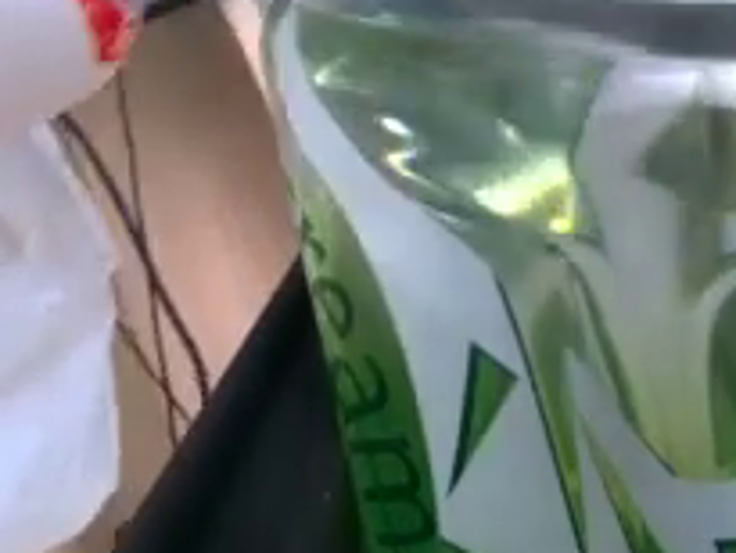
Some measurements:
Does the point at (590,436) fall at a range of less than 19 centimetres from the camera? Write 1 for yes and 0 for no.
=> 1
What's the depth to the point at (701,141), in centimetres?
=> 7.0 centimetres
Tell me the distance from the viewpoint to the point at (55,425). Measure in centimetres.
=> 42.6 centimetres
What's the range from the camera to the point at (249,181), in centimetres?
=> 77.9 centimetres
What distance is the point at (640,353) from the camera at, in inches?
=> 2.9 inches
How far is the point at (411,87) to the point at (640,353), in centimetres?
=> 2.3 centimetres
